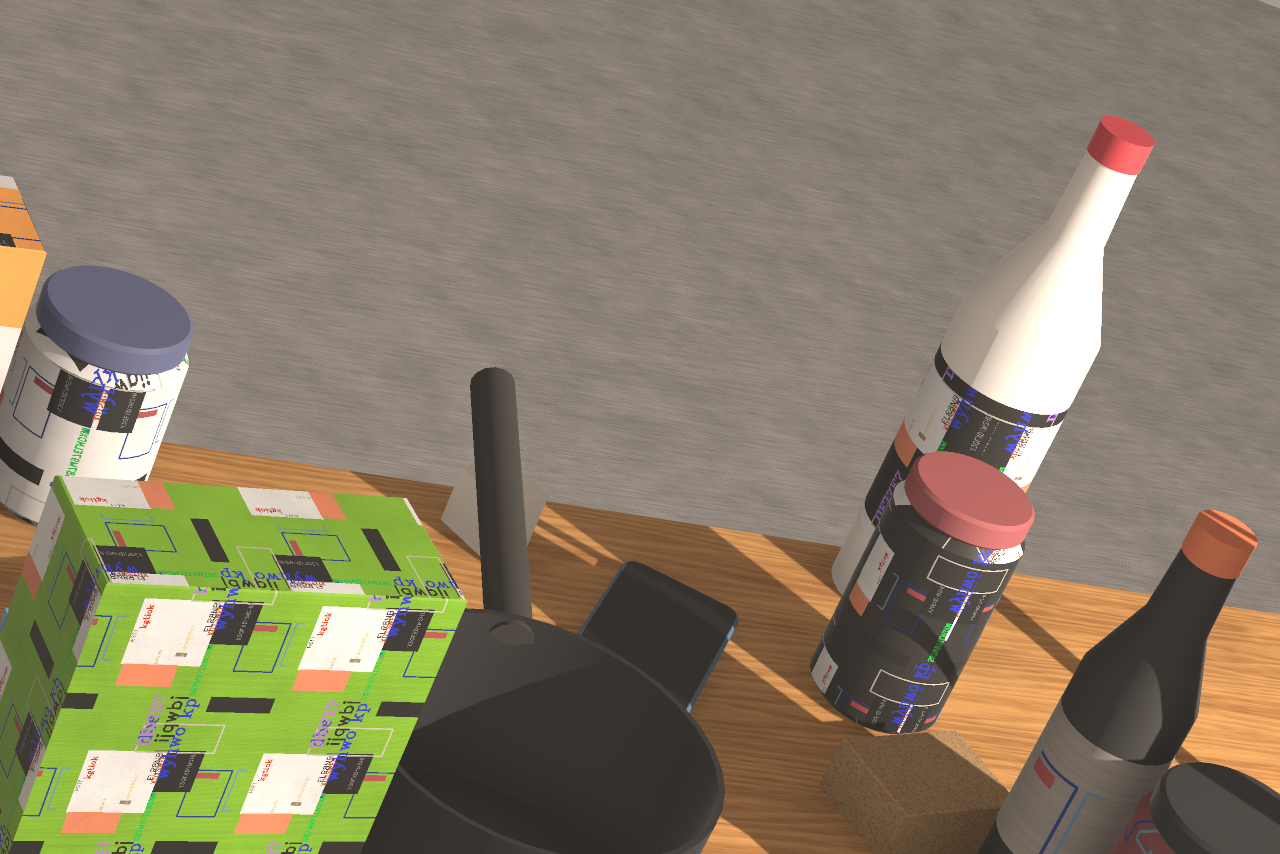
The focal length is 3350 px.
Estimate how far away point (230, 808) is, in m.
1.278
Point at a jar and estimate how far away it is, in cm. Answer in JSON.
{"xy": [922, 593], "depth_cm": 167.4}
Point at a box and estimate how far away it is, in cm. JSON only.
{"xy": [914, 792], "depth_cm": 162.5}
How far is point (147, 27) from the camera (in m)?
3.546
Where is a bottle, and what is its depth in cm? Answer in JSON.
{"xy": [1016, 340], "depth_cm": 172.7}
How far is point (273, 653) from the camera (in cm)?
123.9
